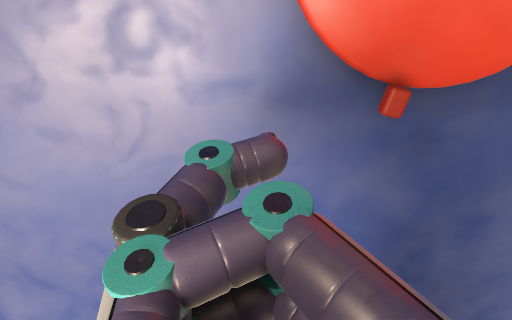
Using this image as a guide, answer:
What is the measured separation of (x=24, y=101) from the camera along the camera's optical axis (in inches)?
7.30

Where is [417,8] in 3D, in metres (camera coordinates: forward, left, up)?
(0.141, -0.067, 0.063)

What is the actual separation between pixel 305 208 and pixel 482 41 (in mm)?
134

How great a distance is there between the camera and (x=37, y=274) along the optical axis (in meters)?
0.250

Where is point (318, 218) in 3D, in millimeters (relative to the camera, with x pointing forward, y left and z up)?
(66, -12, -11)

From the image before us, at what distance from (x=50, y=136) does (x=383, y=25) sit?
18.5cm

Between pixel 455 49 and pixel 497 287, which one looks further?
pixel 497 287

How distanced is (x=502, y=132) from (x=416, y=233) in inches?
3.18

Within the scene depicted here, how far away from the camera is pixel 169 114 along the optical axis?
0.618 ft

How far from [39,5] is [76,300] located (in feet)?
0.697

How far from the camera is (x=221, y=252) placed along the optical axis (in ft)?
0.209

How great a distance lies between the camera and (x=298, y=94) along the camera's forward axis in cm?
18.2

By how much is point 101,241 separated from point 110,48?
0.436ft

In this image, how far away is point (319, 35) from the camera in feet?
0.498

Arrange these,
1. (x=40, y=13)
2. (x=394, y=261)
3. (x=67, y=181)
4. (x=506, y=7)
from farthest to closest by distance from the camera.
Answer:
(x=394, y=261) → (x=67, y=181) → (x=40, y=13) → (x=506, y=7)

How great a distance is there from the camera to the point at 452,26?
0.473 feet

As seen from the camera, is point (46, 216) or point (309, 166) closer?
point (309, 166)

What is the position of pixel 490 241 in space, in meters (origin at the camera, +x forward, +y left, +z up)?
(0.231, -0.159, -0.055)

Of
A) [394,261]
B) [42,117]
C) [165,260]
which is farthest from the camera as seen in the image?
[394,261]

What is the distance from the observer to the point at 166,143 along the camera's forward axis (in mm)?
197

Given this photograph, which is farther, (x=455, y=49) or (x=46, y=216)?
(x=46, y=216)

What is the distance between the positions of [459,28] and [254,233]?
0.450 feet

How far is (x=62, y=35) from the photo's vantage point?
0.553 ft
